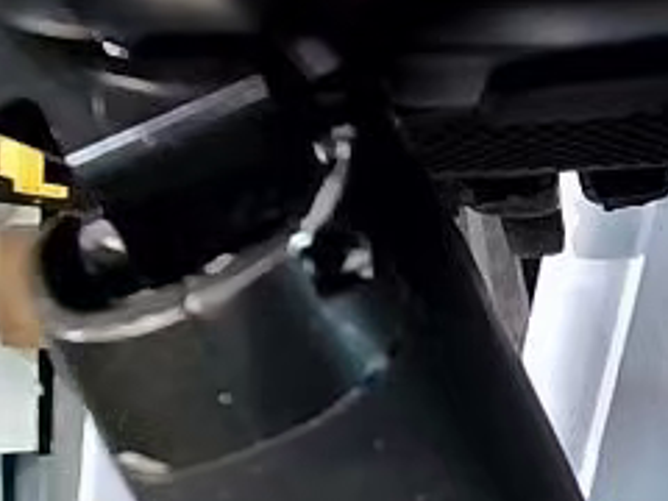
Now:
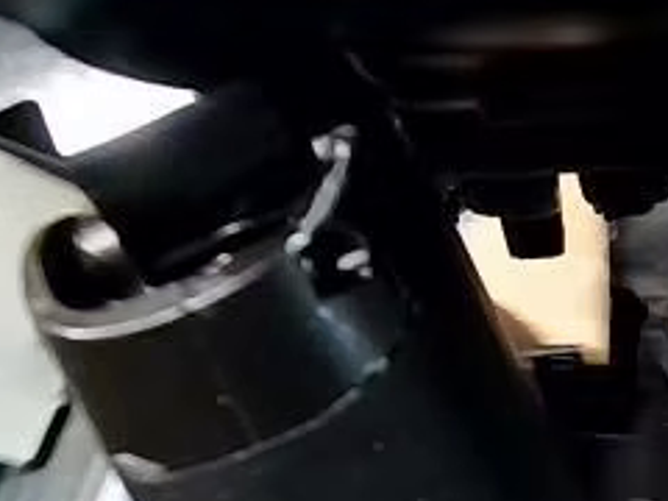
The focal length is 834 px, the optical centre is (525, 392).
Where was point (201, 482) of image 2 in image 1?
on the gripper
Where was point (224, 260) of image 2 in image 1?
on the gripper
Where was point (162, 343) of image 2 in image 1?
on the gripper
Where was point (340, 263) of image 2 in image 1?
on the gripper
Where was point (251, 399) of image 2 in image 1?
on the gripper
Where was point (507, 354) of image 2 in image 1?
on the gripper
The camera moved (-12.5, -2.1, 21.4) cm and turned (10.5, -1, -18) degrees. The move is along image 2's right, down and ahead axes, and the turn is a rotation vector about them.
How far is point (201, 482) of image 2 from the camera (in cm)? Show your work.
In image 1: it moves with the camera, so can't triangulate
Depth ≈ 6.4 cm
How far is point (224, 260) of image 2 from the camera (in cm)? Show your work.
In image 1: it moves with the camera, so can't triangulate
Depth ≈ 5.9 cm
